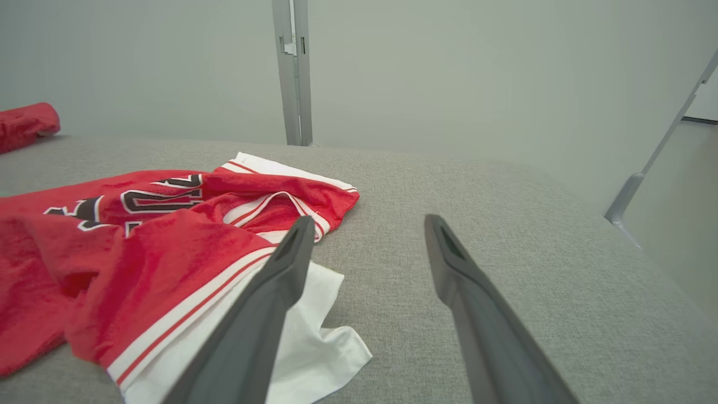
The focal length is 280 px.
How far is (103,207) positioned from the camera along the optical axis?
0.21m

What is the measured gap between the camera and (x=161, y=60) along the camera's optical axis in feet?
2.16

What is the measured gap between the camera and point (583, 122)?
70.5 cm

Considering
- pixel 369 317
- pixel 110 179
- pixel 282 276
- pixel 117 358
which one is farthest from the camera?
pixel 110 179

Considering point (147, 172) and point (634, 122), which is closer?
point (147, 172)

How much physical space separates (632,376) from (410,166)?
0.31 m

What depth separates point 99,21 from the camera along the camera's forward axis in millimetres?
610

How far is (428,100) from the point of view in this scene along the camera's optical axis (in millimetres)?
697

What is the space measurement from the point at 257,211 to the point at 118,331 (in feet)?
0.43

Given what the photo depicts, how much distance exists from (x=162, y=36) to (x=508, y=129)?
0.89 m

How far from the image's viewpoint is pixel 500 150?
0.76m

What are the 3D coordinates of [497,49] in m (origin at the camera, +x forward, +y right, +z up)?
(0.626, 0.326, 0.353)

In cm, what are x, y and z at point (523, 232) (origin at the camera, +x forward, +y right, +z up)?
(29.3, 17.9, -3.3)

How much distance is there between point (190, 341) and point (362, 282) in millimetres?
121

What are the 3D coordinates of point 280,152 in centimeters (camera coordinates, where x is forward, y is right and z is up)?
(42.2, -11.8, 7.4)

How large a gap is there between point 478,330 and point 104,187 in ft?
1.06

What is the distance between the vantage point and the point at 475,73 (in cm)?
65.7

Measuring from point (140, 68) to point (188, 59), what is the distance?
0.446 feet

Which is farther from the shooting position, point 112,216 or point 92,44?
point 92,44

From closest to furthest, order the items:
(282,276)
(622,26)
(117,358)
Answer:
(282,276), (117,358), (622,26)

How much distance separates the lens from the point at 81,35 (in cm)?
62.7

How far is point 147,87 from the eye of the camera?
693 millimetres

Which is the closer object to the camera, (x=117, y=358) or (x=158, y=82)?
(x=117, y=358)
